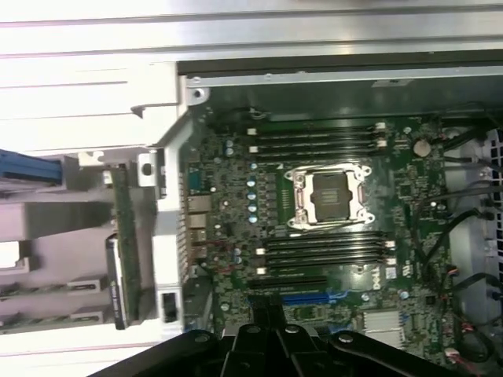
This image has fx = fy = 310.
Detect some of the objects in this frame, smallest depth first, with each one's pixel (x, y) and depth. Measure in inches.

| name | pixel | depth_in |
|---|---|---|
| blue plastic part | [13, 166] | 10.4 |
| green RAM stick | [122, 261] | 11.6 |
| blue plastic part | [195, 178] | 13.9 |
| black cable | [456, 221] | 13.9 |
| blue plastic part | [321, 298] | 13.9 |
| black cable | [415, 237] | 14.0 |
| green computer motherboard | [317, 216] | 14.2 |
| silver CPU socket | [328, 196] | 14.2 |
| black cable | [468, 353] | 14.2 |
| black cable | [494, 166] | 14.5 |
| black cable | [493, 280] | 14.8 |
| black cable | [490, 203] | 14.8 |
| black cable | [477, 132] | 15.0 |

